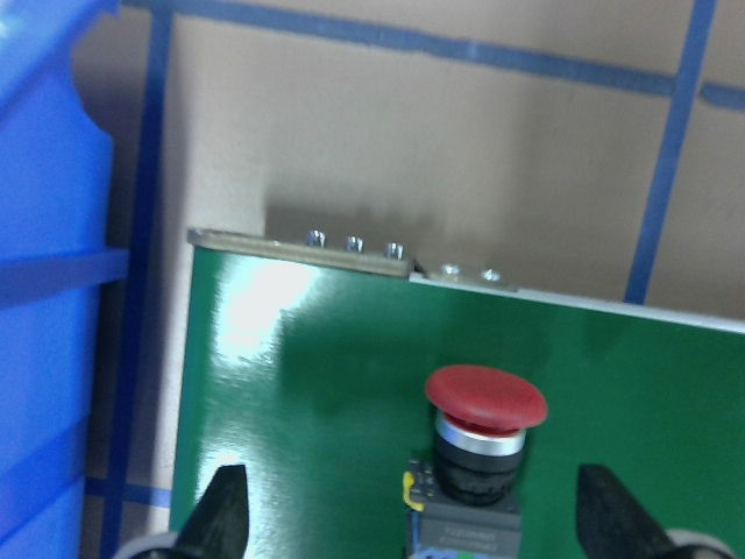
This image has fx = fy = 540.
(1) fingertips—the red button distance (cm)? Tell me briefly.
Solution: About 3.7 cm from the red button.
